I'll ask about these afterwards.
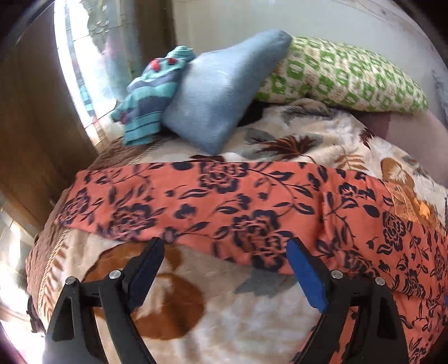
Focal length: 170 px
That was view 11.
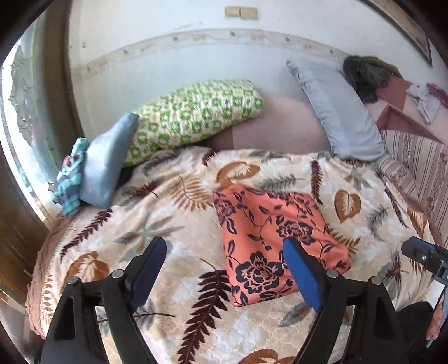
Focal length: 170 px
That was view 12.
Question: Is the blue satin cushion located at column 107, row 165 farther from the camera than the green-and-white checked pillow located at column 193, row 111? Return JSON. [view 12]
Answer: {"answer": false}

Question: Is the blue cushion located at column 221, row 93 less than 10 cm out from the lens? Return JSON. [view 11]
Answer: {"answer": false}

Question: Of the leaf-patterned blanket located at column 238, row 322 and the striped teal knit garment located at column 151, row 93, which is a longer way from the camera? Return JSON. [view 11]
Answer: {"answer": "striped teal knit garment"}

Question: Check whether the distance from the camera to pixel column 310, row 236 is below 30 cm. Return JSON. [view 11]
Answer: {"answer": true}

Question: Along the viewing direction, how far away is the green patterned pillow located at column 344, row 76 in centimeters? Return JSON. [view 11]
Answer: {"answer_cm": 24.2}

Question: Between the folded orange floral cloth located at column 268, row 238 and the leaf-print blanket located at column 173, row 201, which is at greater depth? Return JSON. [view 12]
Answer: {"answer": "leaf-print blanket"}

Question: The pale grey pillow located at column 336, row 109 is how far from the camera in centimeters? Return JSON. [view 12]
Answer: {"answer_cm": 54.1}

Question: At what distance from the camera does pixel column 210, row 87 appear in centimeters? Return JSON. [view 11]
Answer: {"answer_cm": 25.3}

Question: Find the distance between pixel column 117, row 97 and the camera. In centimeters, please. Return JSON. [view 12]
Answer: {"answer_cm": 77.2}

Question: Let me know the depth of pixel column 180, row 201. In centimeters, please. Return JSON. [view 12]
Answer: {"answer_cm": 45.4}

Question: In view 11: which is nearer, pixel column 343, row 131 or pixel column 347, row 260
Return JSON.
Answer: {"answer": "pixel column 347, row 260"}

